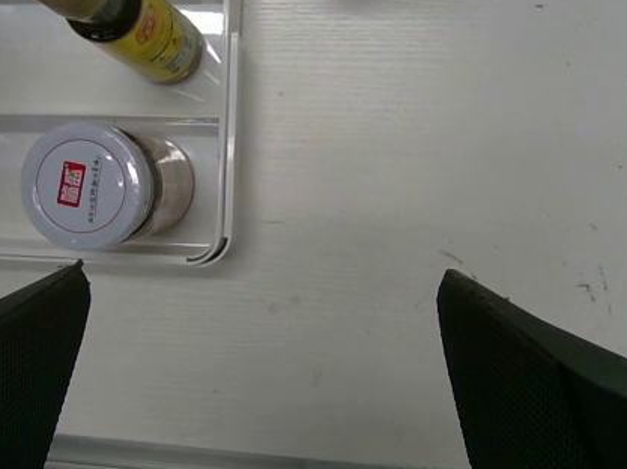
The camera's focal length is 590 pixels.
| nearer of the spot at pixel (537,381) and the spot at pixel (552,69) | the spot at pixel (537,381) |
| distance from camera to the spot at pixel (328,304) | 38 cm |
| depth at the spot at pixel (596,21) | 36 cm |
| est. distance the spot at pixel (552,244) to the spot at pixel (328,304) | 14 cm |
